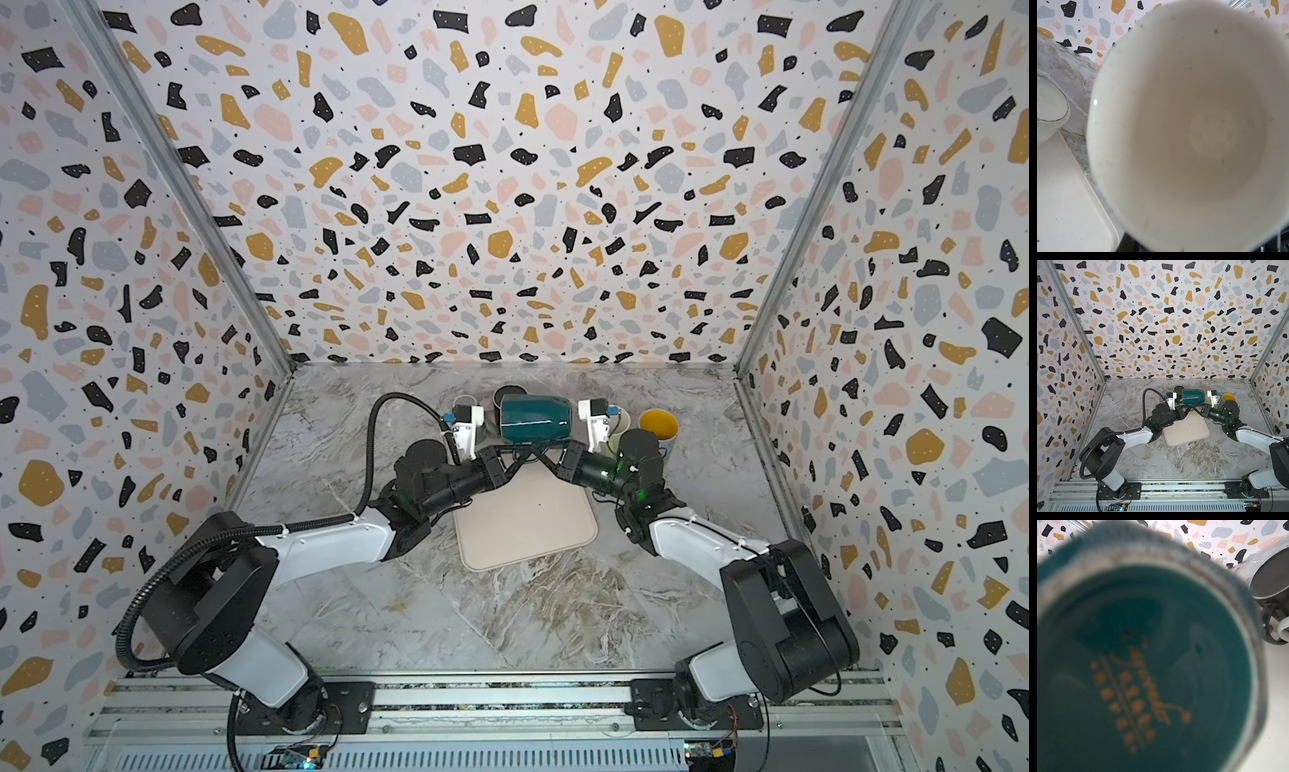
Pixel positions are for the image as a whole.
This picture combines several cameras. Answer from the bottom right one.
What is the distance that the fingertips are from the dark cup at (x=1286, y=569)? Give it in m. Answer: The distance separating the dark cup at (x=1286, y=569) from the fingertips is 0.244 meters.
